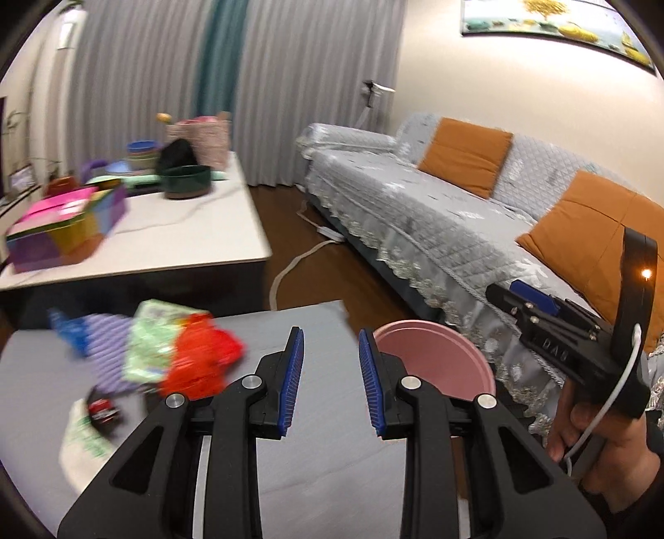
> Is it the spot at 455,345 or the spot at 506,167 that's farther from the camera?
The spot at 506,167
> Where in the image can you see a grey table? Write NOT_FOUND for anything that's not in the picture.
315,476
